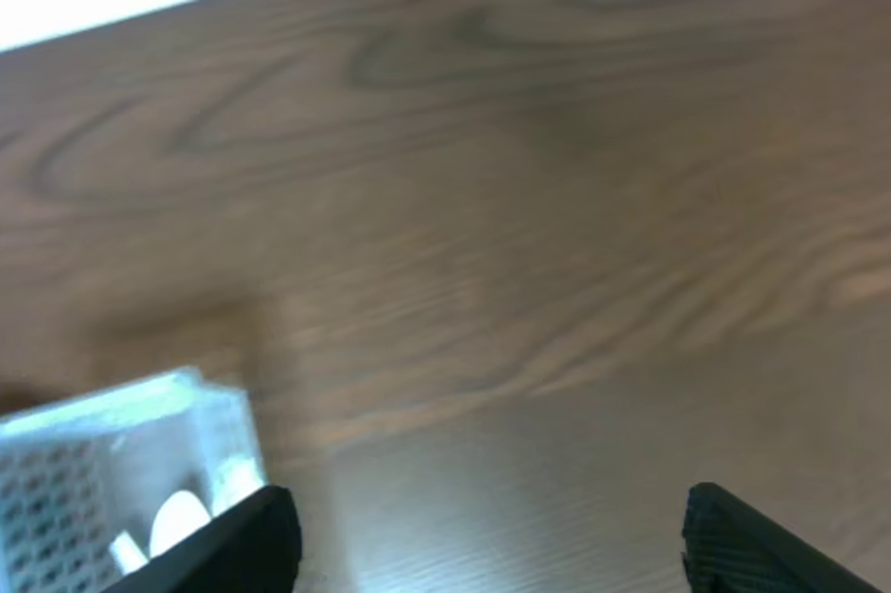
[request] What's the fingertip-to-target distance if the target is the white basket seen at column 79, row 463? Tell me briefly.
[reply] roughly 38.0 centimeters
